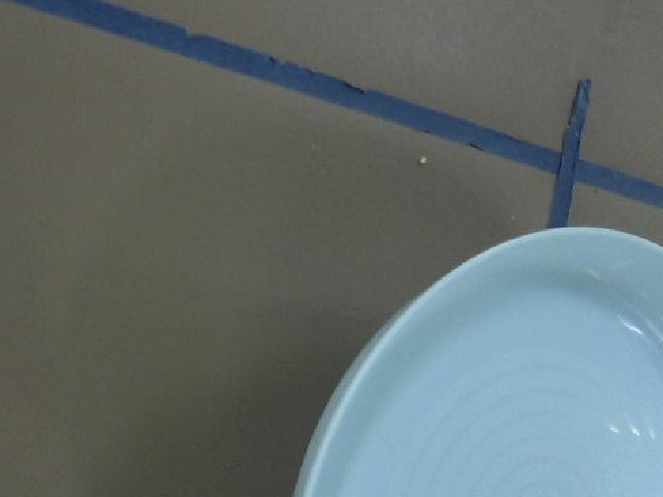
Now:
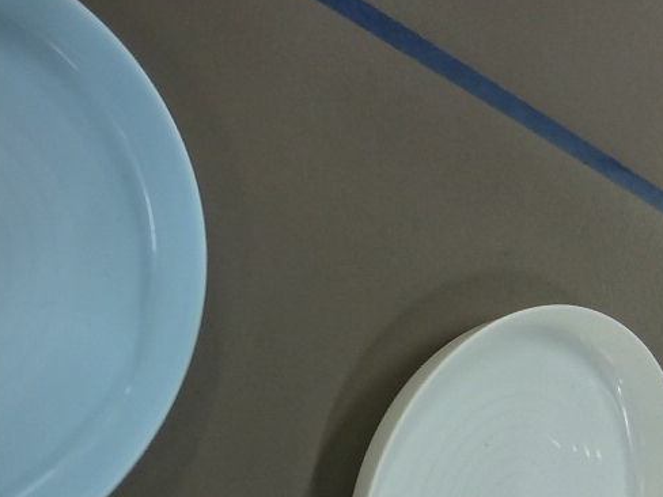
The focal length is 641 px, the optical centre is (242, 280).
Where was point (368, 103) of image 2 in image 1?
out of view
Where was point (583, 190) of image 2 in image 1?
out of view
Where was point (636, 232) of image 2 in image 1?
out of view
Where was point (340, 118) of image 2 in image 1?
out of view
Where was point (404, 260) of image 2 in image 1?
out of view
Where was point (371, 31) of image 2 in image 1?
out of view
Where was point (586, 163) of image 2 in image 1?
out of view
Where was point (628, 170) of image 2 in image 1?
out of view
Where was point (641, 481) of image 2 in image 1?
out of view
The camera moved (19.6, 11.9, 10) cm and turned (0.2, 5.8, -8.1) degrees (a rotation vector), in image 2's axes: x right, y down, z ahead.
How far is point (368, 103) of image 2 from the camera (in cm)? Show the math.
Same point in image 1: out of view, so can't triangulate
Estimated depth ~ 24.5 cm
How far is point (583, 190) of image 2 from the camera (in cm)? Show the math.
Same point in image 1: out of view, so can't triangulate
Estimated depth ~ 29.5 cm
